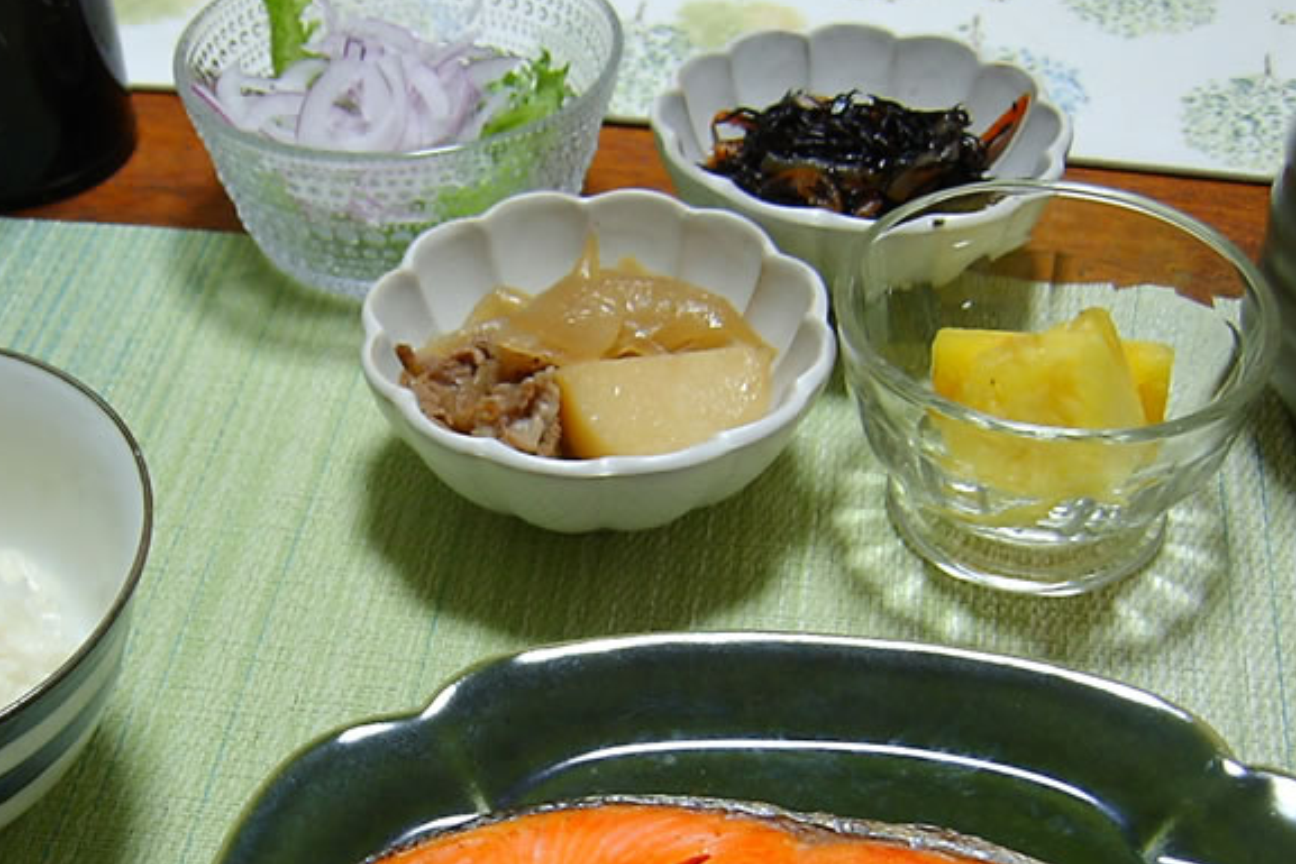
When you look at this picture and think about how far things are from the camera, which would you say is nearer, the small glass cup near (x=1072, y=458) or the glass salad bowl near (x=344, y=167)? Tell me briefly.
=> The small glass cup.
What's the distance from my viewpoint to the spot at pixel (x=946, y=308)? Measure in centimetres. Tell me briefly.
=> Roughly 50.1 cm from the viewpoint.
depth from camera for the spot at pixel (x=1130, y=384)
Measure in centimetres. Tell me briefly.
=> Somewhere near 44.5 cm.
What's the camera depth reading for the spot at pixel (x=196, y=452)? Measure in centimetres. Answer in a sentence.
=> It's 50.8 cm away.
